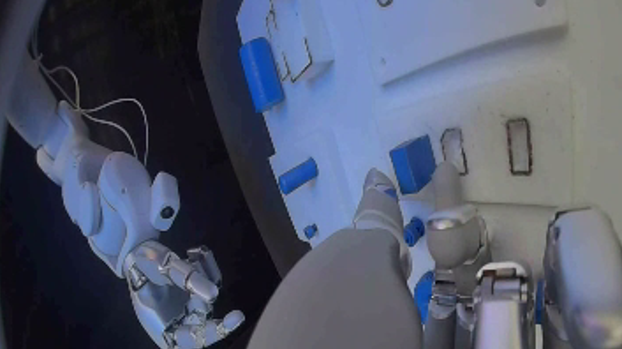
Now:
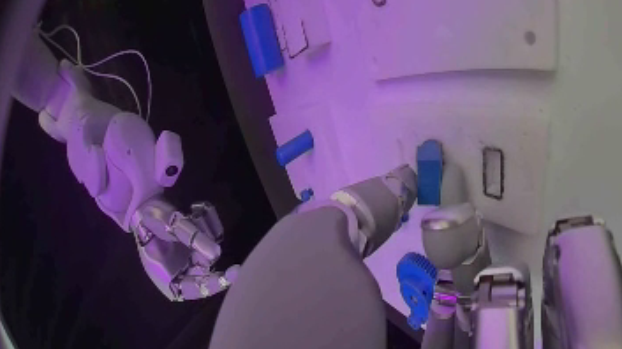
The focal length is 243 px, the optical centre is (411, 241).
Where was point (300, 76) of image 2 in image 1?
[301, 104]
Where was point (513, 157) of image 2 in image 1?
[539, 122]
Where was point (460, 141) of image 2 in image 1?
[480, 122]
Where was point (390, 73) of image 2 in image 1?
[400, 70]
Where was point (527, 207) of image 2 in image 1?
[559, 174]
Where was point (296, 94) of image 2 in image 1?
[297, 125]
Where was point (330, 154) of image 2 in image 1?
[335, 179]
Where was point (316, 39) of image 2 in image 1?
[319, 56]
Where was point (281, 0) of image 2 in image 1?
[281, 27]
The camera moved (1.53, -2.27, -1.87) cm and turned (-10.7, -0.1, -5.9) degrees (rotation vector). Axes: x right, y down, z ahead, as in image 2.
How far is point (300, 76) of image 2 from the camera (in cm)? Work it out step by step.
In image 1: (301, 104)
Lens distortion: too large to triangulate
Depth by eye ~ 19.8 cm
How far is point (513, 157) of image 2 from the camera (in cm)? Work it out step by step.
In image 1: (539, 122)
Lens distortion: too large to triangulate
Depth by eye ~ 10.8 cm
